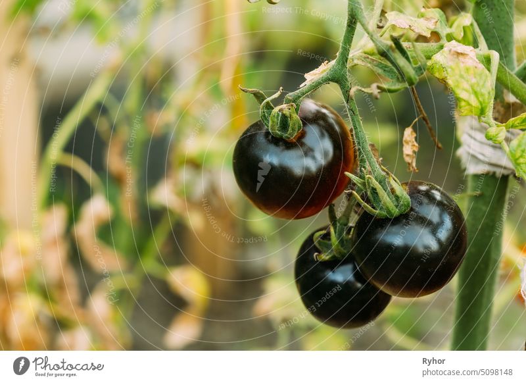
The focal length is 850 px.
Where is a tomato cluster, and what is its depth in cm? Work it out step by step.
Pixel: (369, 239)
Endpoints: (245, 131), (430, 293)
Size in pixels = sqrt((430 - 245)^2 + (293 - 131)^2) = 246 px
Physical size ≈ 12.2 cm
Distance = focal length * physical size / size in pixels = 850 * 12.2 / 246 = 42.2 cm
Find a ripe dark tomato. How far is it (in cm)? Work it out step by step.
Pixel: (295, 164)
Endpoints: (241, 189), (350, 137)
Size in pixels = sqrt((350 - 241)^2 + (189 - 137)^2) = 121 px
Physical size ≈ 6.0 cm
Distance = focal length * physical size / size in pixels = 850 * 6.0 / 121 = 42.1 cm
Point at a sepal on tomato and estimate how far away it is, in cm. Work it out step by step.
Pixel: (381, 195)
Endpoints: (345, 174), (409, 208)
Size in pixels = sqrt((409 - 345)^2 + (208 - 174)^2) = 72 px
Physical size ≈ 3.5 cm
Distance = focal length * physical size / size in pixels = 850 * 3.5 / 72 = 41.3 cm
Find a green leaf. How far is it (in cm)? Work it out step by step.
Pixel: (464, 78)
Endpoints: (444, 45), (488, 114)
Size in pixels = sqrt((488 - 444)^2 + (114 - 45)^2) = 82 px
Physical size ≈ 3.6 cm
Distance = focal length * physical size / size in pixels = 850 * 3.6 / 82 = 37.3 cm
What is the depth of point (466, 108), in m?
0.38
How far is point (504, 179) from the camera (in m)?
0.49
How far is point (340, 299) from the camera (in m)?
0.46
